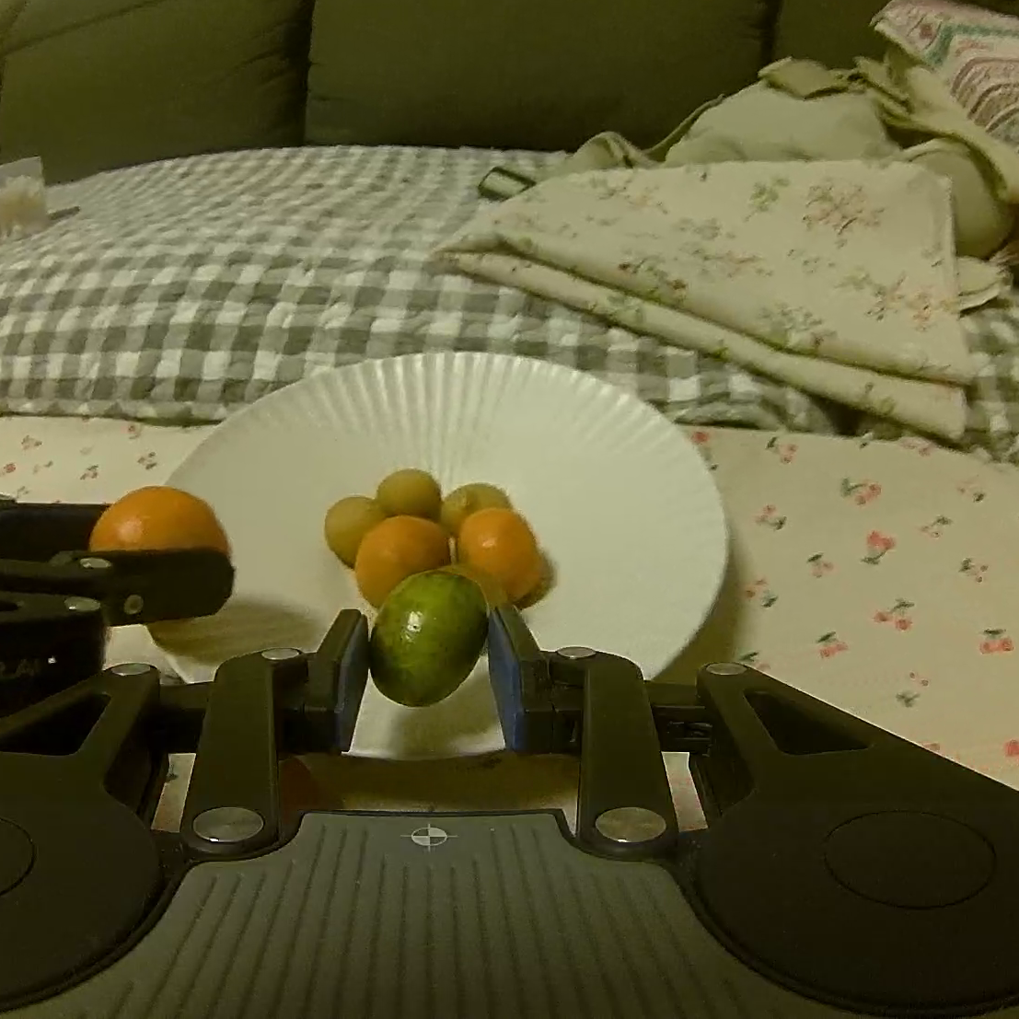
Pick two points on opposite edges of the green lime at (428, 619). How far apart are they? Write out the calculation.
Real size ≈ 2.9 cm
Edge pixels: (425, 706), (431, 570)
Size in pixels = √((431 - 425)² + (706 - 570)²) = 136 px
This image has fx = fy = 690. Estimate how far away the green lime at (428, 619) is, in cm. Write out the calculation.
Distance from the camera = focal length × real size / size in pixels = 690 × 2.9 / 136 = 14.7 cm
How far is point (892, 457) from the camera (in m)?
0.261
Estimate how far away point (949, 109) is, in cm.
36.7
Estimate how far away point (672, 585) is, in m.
0.209
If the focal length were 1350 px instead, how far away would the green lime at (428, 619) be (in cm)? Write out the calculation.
Distance from the camera = focal length × real size / size in pixels = 1350 × 2.9 / 136 = 28.8 cm
